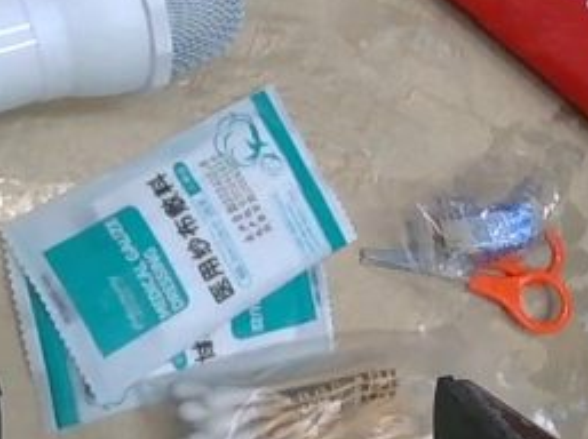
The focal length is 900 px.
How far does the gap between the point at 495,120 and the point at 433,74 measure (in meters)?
0.03

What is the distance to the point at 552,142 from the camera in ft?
1.17

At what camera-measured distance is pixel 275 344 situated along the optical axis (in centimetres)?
29.0

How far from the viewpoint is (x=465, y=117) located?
0.34 meters

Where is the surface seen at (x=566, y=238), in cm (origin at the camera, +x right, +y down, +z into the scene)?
(10.7, 0.8, 35.6)

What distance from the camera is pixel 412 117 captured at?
325 millimetres

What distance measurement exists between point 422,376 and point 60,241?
0.449 feet

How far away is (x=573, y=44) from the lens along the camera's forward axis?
0.34m

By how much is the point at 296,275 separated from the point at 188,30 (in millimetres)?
90

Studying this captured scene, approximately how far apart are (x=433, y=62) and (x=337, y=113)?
47 mm

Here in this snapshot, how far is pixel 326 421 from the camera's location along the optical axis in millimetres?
271

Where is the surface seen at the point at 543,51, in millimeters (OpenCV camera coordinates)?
(92, -62, 335)

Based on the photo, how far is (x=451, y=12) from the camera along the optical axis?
0.34 metres

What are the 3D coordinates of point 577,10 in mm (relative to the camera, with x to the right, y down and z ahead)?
(104, -77, 334)

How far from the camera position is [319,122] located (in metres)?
0.31

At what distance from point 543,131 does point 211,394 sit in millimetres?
174

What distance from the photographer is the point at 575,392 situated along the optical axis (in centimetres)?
35.1

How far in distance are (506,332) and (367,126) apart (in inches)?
3.75
